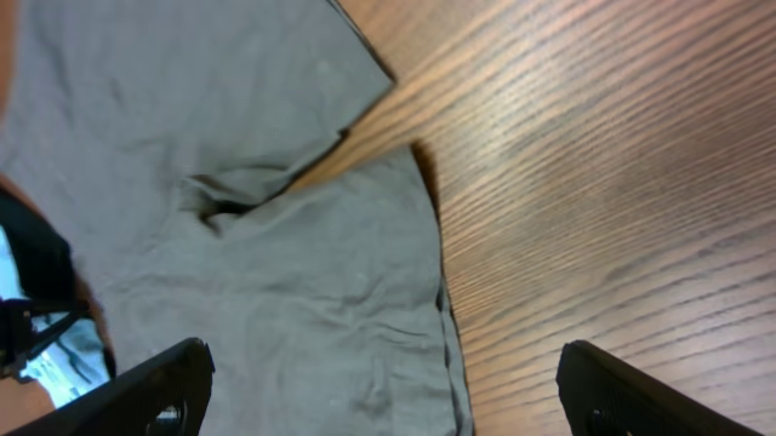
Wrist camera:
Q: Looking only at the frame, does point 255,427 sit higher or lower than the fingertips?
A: Point 255,427 is lower in the frame.
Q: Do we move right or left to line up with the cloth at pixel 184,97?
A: Easy: left.
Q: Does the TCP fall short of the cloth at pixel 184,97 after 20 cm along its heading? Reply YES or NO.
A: YES
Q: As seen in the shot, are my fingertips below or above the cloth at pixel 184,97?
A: In the shot, the fingertips are below the cloth at pixel 184,97.
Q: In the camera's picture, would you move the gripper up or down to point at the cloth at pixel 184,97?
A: The answer is up.
